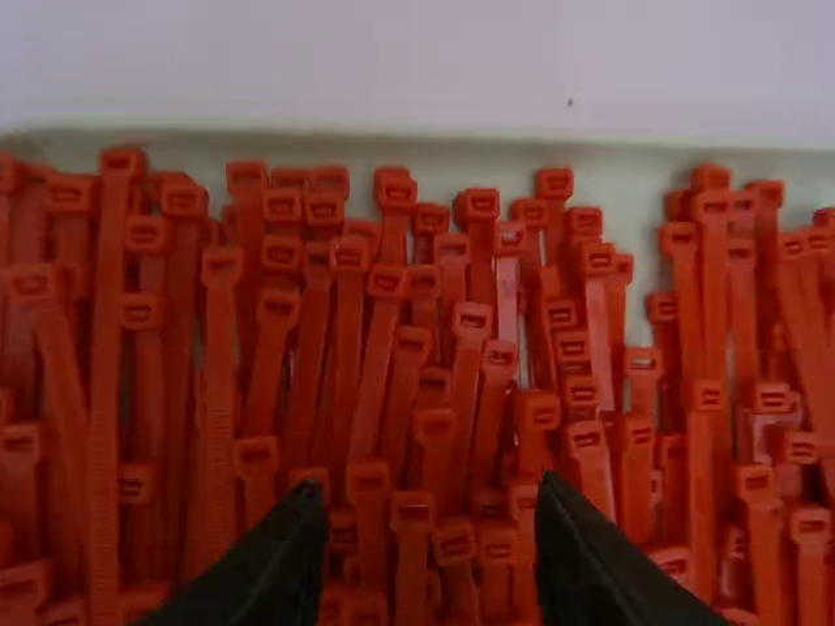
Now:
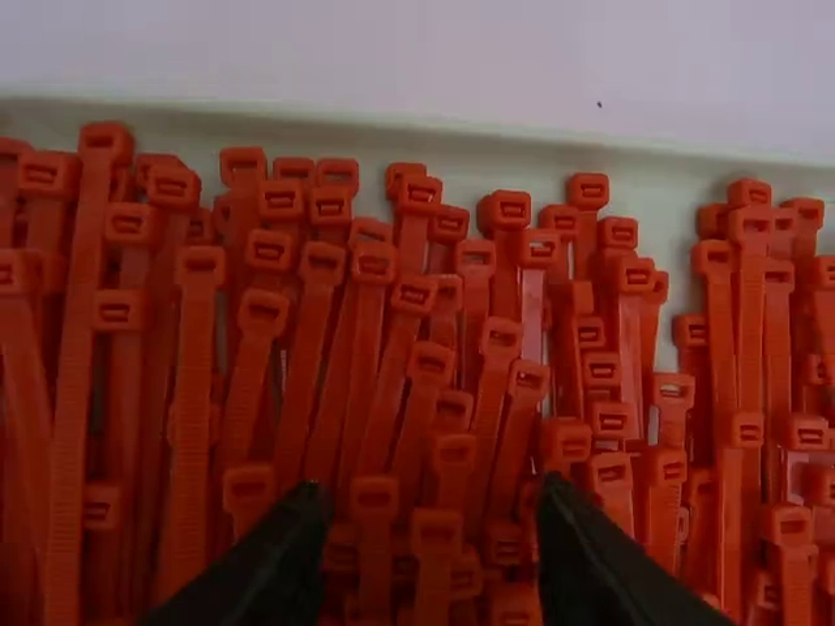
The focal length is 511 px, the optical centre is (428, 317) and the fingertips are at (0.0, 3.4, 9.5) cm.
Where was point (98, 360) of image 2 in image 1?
[125, 355]
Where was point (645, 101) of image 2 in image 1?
[610, 96]
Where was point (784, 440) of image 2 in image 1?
[750, 404]
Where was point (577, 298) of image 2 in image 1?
[543, 282]
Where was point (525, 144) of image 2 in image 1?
[495, 143]
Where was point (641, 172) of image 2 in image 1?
[605, 164]
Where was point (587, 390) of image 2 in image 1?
[561, 366]
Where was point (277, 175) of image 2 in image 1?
[274, 184]
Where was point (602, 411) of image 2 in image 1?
[574, 384]
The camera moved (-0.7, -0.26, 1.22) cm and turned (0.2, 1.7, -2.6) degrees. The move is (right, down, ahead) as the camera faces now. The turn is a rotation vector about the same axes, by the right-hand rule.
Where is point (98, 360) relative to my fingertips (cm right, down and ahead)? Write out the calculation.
Same point in image 1: (125, 355)
Lens distortion: small
Without the rotation = (125, 355) rotated by (-0.2, -1.7, 2.6) degrees = (103, 343)
Parallax in y = 343 - 360 = -17 px
Pixels from centre = 343 - 317 = 26 px
Depth = (focal length · move down - pixels from centre · move ahead) / parallax = (511 · (-0.26) - 26 · 1.22) / (-17) = (-132.86 - 31.72) / (-17) = -164.58 / (-17) = 9.7 cm
Right of the camera = (x - centre x) · depth / focal length = (98 - 428) · 9.7 / 511 = -6.3 cm
Down from the camera = (y - centre y) · depth / focal length = (360 - 317) · 9.7 / 511 = 0.8 cm
Offset = (right, down, depth) - fingertips = (-6.3, 0.8, 9.7) - (0.0, 3.4, 9.5) = (-6.3, -2.6, 0.2) cm
Between the fingers? no
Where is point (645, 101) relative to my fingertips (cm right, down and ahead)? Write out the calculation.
Same point in image 1: (610, 96)
Lens distortion: small
Without the rotation = (610, 96) rotated by (-0.2, -1.7, 2.6) degrees = (602, 108)
Parallax in x = 602 - 645 = -43 px
Pixels from centre = 602 - 428 = 174 px
Depth = (focal length · move right - pixels from centre · move ahead) / parallax = (511 · (-0.7) - 174 · 1.22) / (-43) = (-357.7 - 212.28) / (-43) = -569.98 / (-43) = 13.3 cm
Right of the camera = (x - centre x) · depth / focal length = (645 - 428) · 13.3 / 511 = 5.6 cm
Down from the camera = (y - centre y) · depth / focal length = (101 - 317) · 13.3 / 511 = -5.6 cm
Offset = (right, down, depth) - fingertips = (5.6, -5.6, 13.3) - (0.0, 3.4, 9.5) = (5.6, -9.0, 3.8) cm
Between the fingers? no
